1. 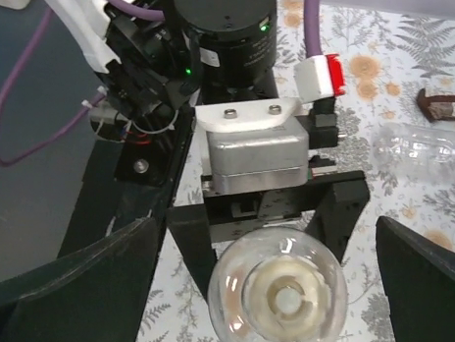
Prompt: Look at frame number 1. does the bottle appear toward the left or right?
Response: Right

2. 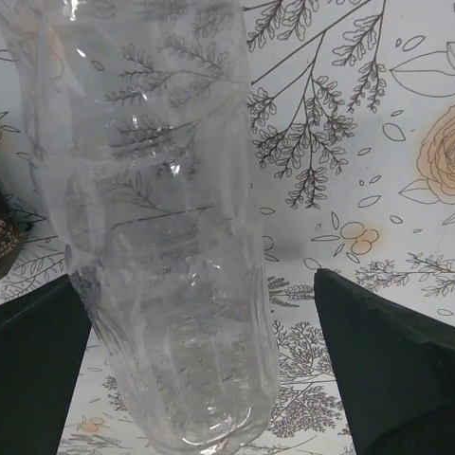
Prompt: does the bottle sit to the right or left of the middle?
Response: Left

